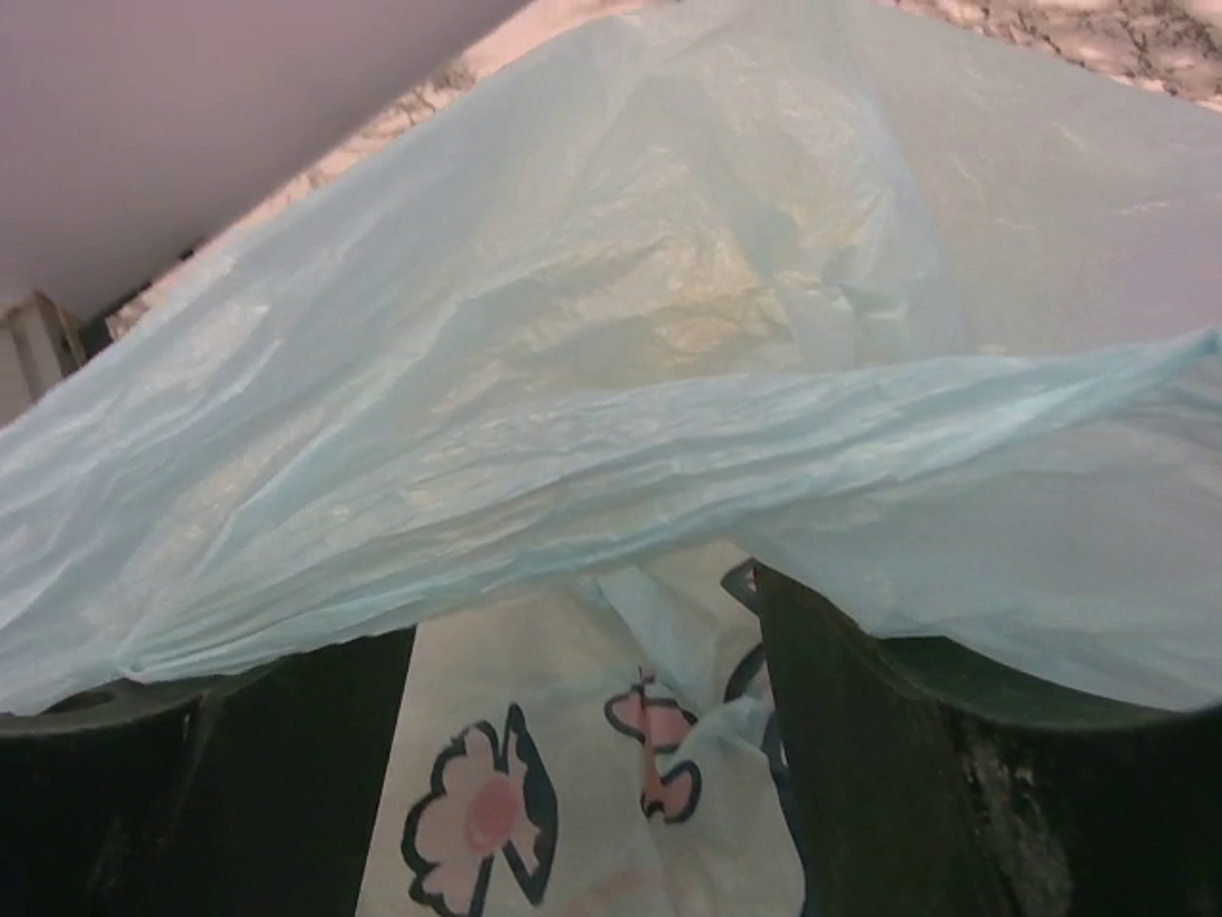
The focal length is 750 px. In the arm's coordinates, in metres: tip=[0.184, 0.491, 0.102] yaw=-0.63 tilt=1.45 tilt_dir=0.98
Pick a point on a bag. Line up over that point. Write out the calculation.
Bag: pixel (837, 287)
Spot straight below the gripper: (670, 670)
Offset right in the picture ≈ 0.060 m
Offset up in the picture ≈ 0.069 m
Picture right, in the arm's axes = (cos(yaw), sin(yaw)) = (cos(-0.63), sin(-0.63)) = (0.808, -0.589)
Picture up, in the arm's axes = (-sin(yaw), cos(yaw)) = (0.589, 0.808)
Move = offset right × picture right + offset up × picture up = 0.060 × (0.808, -0.589) + 0.069 × (0.589, 0.808) = (0.089, 0.020) m
Target = tip + move = (0.184, 0.491) + (0.089, 0.020) = (0.273, 0.511) m
Length of the move = √(0.089² + 0.020²) = 0.091 m
Lined up before the move (within 0.02 m)? 0.091 ≥ 0.02, so no
